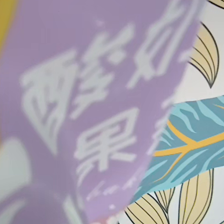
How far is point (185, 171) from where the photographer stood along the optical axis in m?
0.622

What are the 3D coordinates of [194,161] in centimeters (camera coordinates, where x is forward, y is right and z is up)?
(61.8, 13.9, -8.2)

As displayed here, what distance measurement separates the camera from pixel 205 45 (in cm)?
57.0

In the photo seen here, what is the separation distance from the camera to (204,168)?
0.623 meters

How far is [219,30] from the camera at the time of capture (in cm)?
56.7

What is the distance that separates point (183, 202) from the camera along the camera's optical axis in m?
0.635

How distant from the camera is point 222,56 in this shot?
577 millimetres

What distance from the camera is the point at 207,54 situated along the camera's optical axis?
0.574 metres

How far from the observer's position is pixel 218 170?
62.5cm

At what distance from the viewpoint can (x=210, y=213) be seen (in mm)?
644
